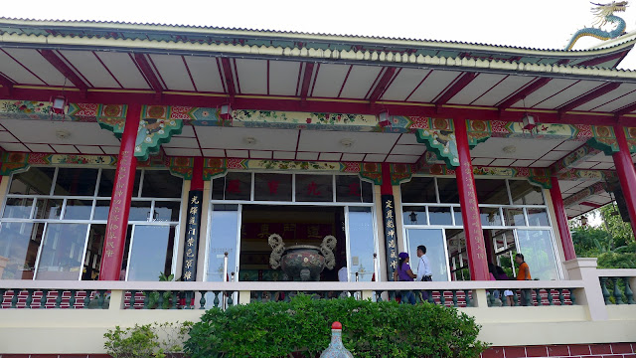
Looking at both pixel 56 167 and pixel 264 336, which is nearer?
pixel 264 336

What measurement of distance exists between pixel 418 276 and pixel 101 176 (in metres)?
6.46

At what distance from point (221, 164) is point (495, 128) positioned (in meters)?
5.22

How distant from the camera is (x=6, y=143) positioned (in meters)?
8.10

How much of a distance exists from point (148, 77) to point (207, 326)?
383cm

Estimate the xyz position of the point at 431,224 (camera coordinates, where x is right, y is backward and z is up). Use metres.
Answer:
(2.41, -9.16, -0.96)

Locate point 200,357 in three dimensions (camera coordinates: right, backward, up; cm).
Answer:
(-109, -402, -165)

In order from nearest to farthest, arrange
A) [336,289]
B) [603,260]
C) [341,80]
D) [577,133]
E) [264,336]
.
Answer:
[264,336] < [336,289] < [341,80] < [577,133] < [603,260]

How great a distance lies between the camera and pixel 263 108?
6.93 metres

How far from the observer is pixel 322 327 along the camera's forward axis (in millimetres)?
4184

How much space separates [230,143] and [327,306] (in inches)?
185

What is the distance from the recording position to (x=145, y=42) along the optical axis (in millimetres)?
5383

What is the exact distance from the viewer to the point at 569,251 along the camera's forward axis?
9.28 metres

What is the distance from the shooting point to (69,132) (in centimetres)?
766

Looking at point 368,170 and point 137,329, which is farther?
point 368,170

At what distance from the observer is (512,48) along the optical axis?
6.51m

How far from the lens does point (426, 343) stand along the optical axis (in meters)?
4.29

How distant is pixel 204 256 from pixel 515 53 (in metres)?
6.31

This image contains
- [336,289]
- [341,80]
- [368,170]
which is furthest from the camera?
[368,170]

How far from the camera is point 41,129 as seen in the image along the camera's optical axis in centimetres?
756

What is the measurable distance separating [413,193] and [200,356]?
20.7 feet

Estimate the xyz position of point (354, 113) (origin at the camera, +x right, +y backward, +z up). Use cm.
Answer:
(59, -710, 107)

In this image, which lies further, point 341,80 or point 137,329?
point 341,80
